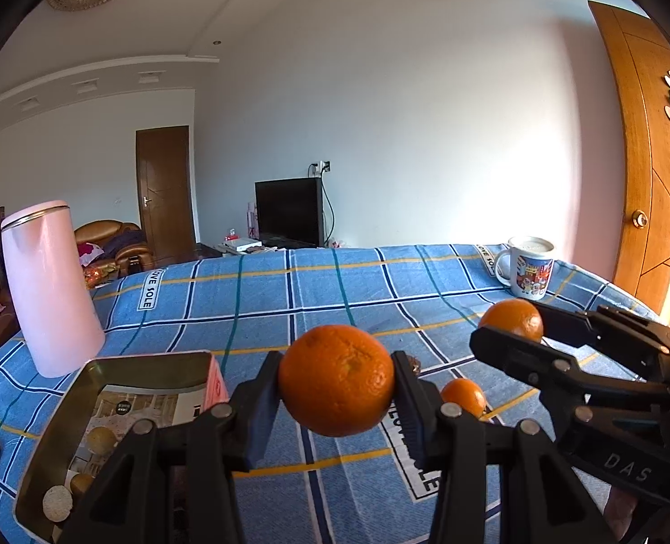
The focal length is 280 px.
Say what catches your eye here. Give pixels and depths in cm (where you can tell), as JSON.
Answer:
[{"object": "tin", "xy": [46, 452]}, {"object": "tablecloth", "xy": [263, 304], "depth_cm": 37.8}, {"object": "kettle", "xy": [48, 286]}]

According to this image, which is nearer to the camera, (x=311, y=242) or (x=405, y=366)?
(x=405, y=366)

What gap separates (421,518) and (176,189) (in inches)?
181.12

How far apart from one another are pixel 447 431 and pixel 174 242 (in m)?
4.58

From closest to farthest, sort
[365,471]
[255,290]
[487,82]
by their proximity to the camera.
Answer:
[365,471] → [255,290] → [487,82]

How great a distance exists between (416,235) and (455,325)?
1.13 metres

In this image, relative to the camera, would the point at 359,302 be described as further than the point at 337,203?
No

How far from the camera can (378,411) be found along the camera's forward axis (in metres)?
0.09

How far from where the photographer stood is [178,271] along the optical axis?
0.40 meters

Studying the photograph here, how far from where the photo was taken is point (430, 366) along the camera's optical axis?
26.0 cm

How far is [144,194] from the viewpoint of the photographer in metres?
3.30

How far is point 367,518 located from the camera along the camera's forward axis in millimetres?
114

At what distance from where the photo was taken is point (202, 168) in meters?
3.49

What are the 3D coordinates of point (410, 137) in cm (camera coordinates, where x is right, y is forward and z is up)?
(38.5, 126.4, 69.9)

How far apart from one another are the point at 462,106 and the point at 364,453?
1365 mm

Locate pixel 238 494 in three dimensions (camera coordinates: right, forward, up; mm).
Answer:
(-64, 128, -145)

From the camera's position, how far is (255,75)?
2090 mm

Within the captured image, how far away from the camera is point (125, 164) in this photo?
2.91m
